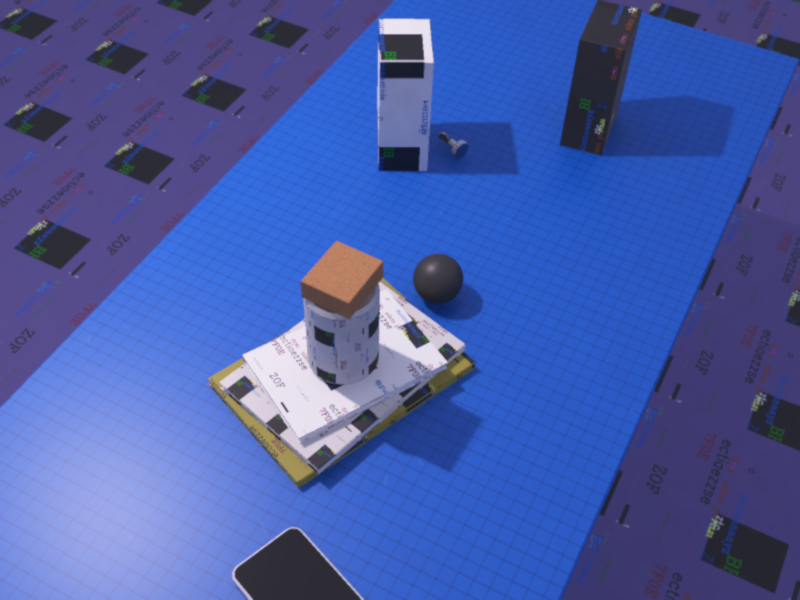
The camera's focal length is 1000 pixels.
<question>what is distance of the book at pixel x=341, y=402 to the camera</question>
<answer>1008 millimetres</answer>
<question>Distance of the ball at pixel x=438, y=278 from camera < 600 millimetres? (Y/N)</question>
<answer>N</answer>
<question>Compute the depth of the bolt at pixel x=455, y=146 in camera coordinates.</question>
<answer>1291 millimetres</answer>
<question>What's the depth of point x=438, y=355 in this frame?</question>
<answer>1051 millimetres</answer>
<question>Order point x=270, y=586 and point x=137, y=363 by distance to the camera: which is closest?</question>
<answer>point x=270, y=586</answer>
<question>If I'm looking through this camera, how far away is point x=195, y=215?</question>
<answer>1225 millimetres</answer>
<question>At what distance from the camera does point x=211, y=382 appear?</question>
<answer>1047 millimetres</answer>
